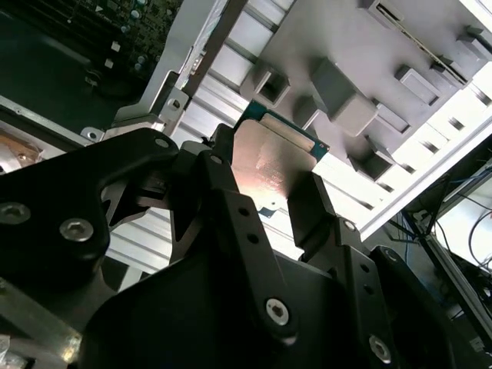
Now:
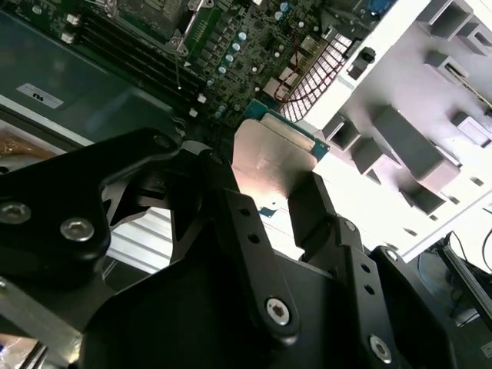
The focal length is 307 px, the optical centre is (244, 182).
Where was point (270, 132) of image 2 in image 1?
moved
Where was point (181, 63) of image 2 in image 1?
[91, 7]
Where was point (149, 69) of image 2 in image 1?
[58, 14]
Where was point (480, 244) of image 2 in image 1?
[467, 234]
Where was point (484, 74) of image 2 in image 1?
[425, 20]
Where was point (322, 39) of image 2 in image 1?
out of view
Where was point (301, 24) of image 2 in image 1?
out of view
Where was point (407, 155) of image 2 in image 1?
[329, 100]
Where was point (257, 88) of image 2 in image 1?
hidden
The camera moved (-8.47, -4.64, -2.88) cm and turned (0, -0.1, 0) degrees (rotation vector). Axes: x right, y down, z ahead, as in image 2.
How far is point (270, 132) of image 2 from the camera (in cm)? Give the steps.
Same point in image 1: it moved, so can't triangulate
Estimated depth ≈ 13.8 cm
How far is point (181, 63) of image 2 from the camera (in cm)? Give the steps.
Same point in image 1: (91, 7)
Lens distortion: small
Without the rotation = (91, 7) rotated by (0, 0.1, 0) degrees = (92, 7)
Shift in x = 92 − 181 = -89 px
Pixels from centre = 92 − 244 = -152 px
Depth = (focal length × move right − pixels from centre × move ahead) ÷ shift = (307 × (-8.47) − (-152) × (-2.88)) ÷ (-89) = (-2600.29 − 437.76) ÷ (-89) = -3038.05 ÷ (-89) = 34.1 cm
